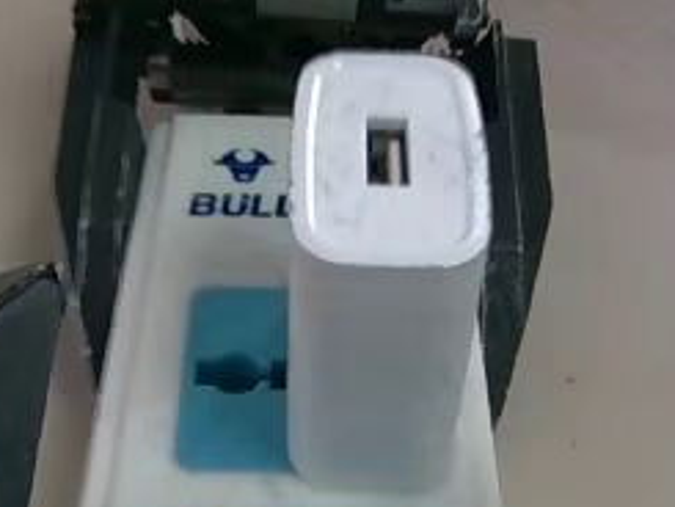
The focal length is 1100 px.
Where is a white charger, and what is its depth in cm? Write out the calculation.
Position in the image: (387, 122)
Edges: (386, 488), (391, 53)
Span in pixels = √((391 - 386)² + (488 - 53)²) = 435 px
Actual span ≈ 5.6 cm
Depth = focal length · actual span / span in pixels = 1100 · 5.6 / 435 = 14.2 cm
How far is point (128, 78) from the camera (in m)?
0.21
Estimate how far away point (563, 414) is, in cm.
20.4
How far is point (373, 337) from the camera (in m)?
0.12
